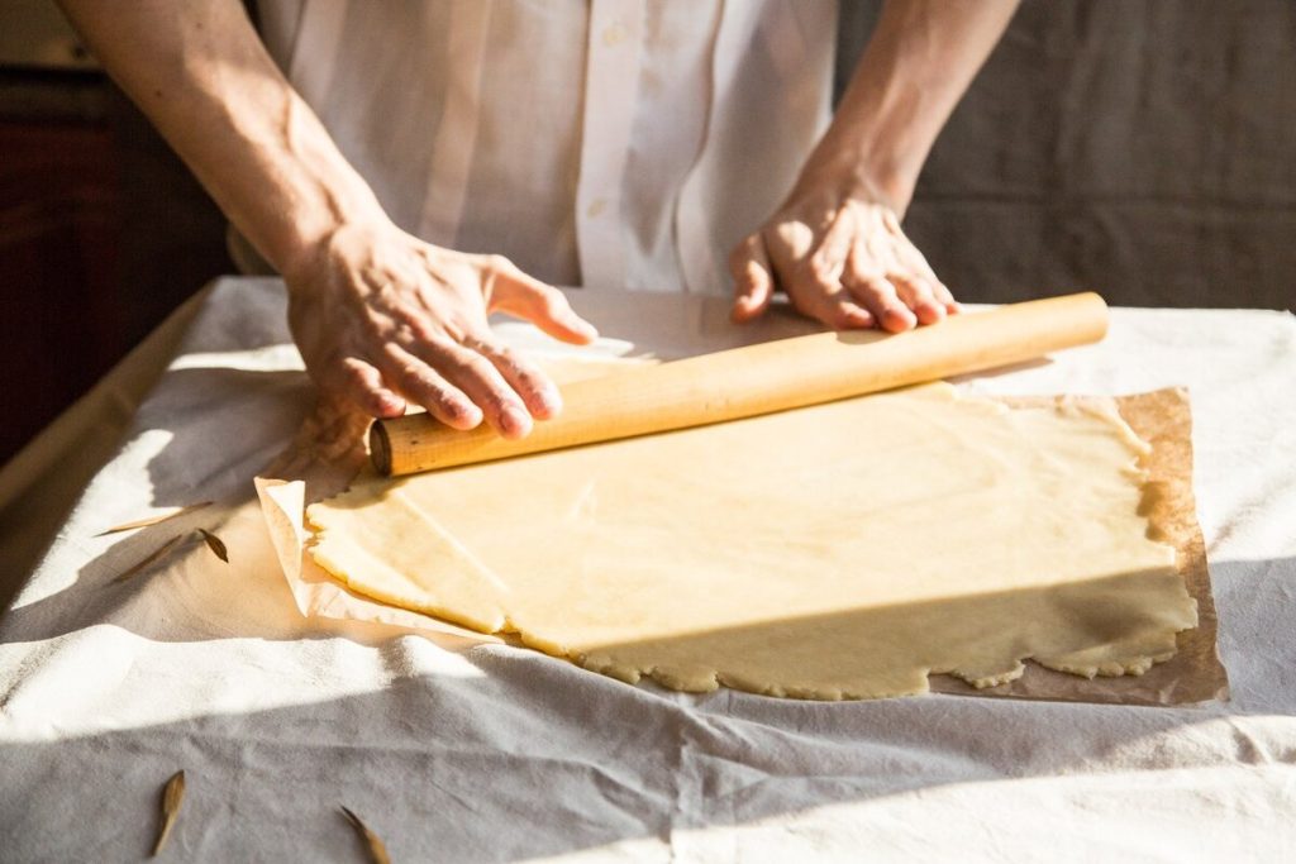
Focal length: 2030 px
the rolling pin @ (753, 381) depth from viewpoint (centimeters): 100.0
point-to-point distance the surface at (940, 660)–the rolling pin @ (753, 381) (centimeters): 23.7
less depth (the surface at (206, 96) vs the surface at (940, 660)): surface at (940, 660)
